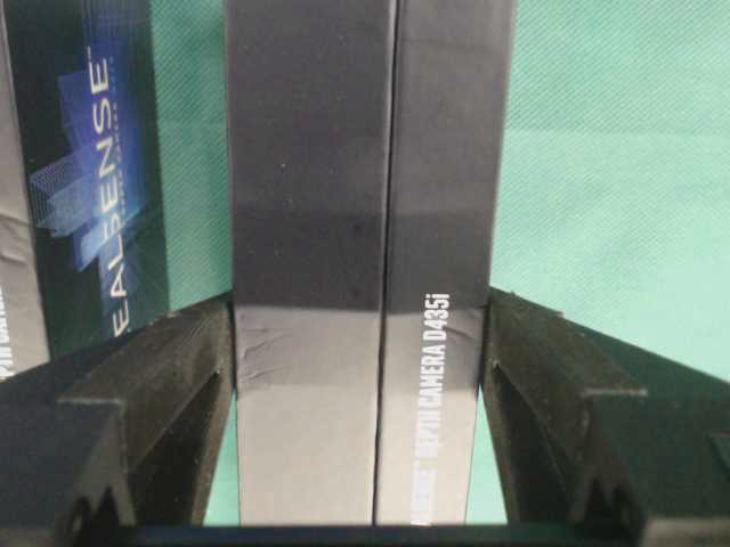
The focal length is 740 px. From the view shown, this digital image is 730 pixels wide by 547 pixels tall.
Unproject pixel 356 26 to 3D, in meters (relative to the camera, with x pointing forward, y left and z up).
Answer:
(0.129, 0.001, 0.045)

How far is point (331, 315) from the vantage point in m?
0.143

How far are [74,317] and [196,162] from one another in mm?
77

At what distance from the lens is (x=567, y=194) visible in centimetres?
23.2

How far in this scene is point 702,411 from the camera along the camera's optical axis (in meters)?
0.086

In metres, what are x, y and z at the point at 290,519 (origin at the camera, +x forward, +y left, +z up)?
(0.154, 0.015, -0.049)

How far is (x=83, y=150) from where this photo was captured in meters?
0.175

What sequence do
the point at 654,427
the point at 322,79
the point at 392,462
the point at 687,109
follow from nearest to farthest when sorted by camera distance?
the point at 654,427 → the point at 322,79 → the point at 392,462 → the point at 687,109

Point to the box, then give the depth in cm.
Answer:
(365, 171), 13.6 cm

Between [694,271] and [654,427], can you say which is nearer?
[654,427]

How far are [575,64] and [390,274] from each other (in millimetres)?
115

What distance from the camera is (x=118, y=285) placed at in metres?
0.202

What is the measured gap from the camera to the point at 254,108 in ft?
0.436

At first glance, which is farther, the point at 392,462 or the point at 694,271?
the point at 694,271

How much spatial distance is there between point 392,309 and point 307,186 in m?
0.029

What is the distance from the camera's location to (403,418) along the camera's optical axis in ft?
0.490

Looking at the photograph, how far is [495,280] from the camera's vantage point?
0.243 meters
